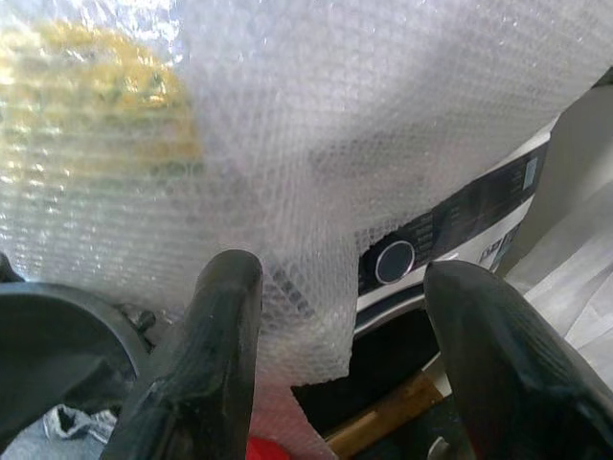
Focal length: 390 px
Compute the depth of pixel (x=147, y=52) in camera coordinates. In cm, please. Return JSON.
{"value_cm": 13.3}
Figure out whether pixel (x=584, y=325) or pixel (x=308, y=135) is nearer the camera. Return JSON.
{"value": "pixel (x=308, y=135)"}
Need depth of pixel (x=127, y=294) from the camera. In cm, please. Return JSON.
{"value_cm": 21.6}
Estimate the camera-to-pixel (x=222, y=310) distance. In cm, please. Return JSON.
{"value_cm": 7.0}
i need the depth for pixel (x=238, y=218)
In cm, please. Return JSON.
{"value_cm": 17.5}
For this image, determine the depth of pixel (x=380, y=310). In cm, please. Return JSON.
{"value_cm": 45.7}
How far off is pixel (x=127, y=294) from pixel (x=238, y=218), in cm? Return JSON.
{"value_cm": 9.1}
